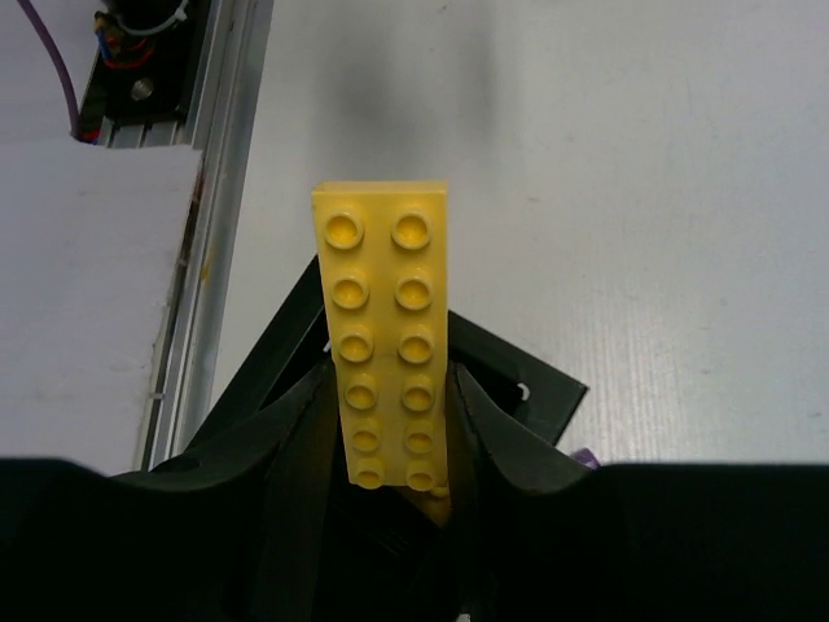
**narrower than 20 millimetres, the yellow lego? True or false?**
False.

